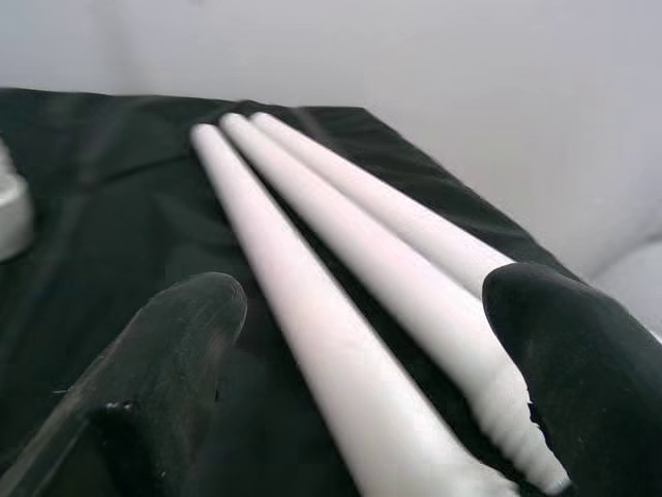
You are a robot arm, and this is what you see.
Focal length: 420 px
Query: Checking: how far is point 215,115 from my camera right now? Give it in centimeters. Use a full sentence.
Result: From where the picture was taken, point 215,115 is about 45.8 centimetres away.
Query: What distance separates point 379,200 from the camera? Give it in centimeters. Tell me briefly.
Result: The depth at point 379,200 is 27.2 centimetres.
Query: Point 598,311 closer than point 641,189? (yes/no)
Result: Yes
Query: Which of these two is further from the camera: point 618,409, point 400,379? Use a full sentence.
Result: Of the pair point 618,409 and point 400,379, the one farther out is point 400,379.
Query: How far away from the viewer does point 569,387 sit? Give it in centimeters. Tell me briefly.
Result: Looking through the camera, point 569,387 is about 6.8 centimetres away.
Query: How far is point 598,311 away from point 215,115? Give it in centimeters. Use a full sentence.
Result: The real-world distance between point 598,311 and point 215,115 is approximately 44.9 centimetres.
